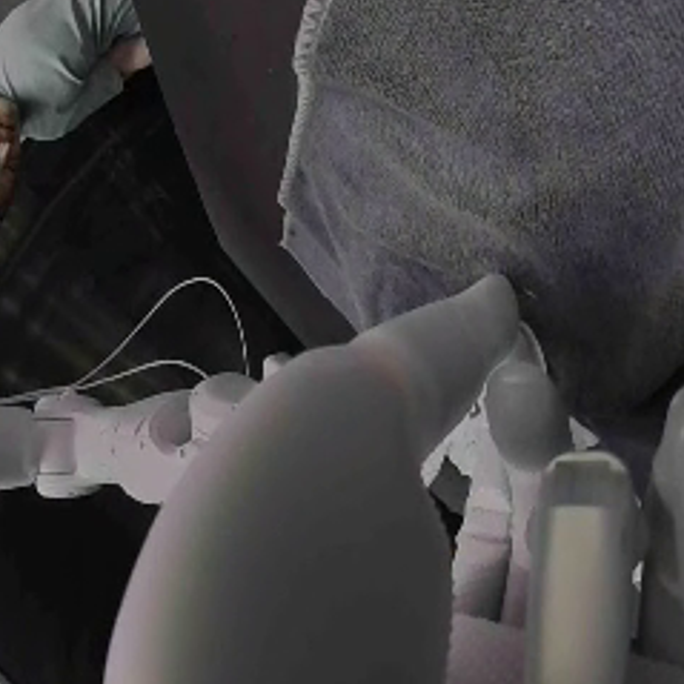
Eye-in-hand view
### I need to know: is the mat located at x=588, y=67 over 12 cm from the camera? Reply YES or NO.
NO

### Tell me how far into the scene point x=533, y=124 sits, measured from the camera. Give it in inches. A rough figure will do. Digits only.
3

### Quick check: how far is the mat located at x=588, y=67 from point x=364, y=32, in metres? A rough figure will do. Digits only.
0.06

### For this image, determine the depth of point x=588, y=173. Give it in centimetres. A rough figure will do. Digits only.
8

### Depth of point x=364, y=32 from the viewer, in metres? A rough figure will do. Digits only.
0.10

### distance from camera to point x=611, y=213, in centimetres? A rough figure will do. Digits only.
8

